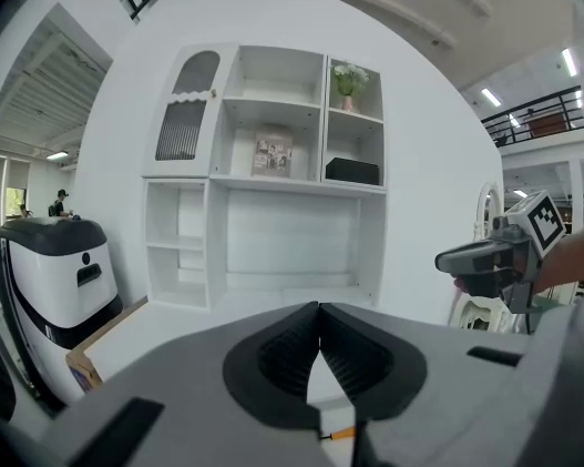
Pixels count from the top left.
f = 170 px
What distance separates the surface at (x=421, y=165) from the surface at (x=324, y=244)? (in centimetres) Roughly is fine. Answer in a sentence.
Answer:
The straight-line distance between the surface at (x=421, y=165) and the surface at (x=324, y=244) is 83 cm.
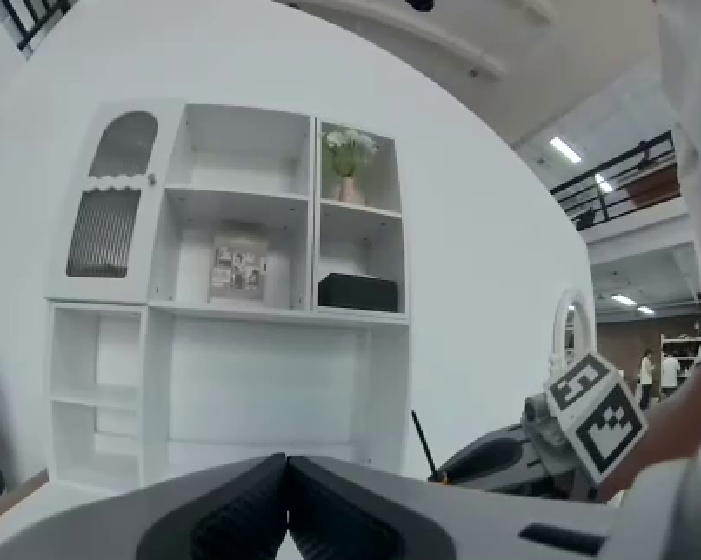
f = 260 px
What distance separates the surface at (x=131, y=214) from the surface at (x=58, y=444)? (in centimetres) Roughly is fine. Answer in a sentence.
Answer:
The straight-line distance between the surface at (x=131, y=214) and the surface at (x=58, y=444) is 64 cm.
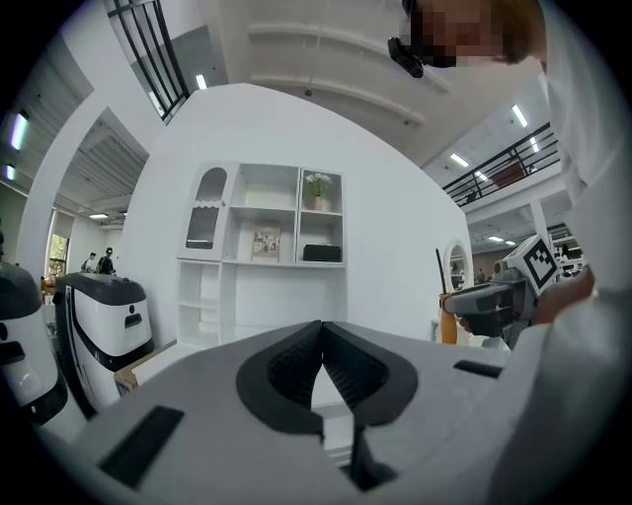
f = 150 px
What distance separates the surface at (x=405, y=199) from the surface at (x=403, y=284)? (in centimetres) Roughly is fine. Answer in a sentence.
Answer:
The straight-line distance between the surface at (x=405, y=199) and the surface at (x=403, y=284) is 84 cm.
